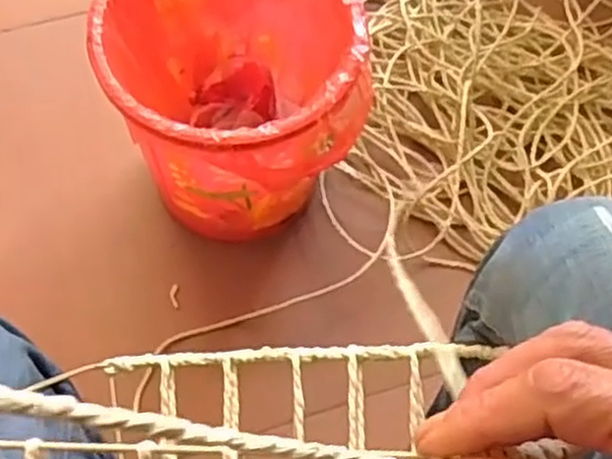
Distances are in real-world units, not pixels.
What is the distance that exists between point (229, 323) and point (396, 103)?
33.3 cm

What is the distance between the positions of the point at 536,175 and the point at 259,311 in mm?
348

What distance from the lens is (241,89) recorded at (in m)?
0.872

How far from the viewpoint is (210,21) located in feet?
2.623

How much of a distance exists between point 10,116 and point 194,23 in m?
0.311

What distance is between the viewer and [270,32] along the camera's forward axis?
82.6 centimetres

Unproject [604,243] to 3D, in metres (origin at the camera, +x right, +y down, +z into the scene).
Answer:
(0.143, 0.007, 0.369)

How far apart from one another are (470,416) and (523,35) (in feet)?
2.719

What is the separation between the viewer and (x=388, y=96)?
928 millimetres

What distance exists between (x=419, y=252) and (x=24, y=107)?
1.730 ft

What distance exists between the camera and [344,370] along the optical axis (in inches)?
17.17

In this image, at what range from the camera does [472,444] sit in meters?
0.243

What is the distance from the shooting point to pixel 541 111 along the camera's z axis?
2.999 feet

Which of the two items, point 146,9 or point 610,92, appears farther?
point 610,92

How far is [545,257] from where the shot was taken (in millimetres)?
378

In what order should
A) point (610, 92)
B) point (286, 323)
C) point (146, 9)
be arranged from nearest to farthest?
1. point (146, 9)
2. point (286, 323)
3. point (610, 92)

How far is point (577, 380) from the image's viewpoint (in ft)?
0.748

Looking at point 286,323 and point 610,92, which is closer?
point 286,323

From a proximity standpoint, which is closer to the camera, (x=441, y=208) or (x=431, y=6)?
(x=441, y=208)

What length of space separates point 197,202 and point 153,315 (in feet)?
0.482

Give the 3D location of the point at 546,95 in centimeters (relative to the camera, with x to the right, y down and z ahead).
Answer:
(28.5, -15.8, 91.6)

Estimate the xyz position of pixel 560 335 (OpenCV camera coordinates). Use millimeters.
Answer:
(84, 35, 255)

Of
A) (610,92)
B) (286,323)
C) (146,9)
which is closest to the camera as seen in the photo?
(146,9)
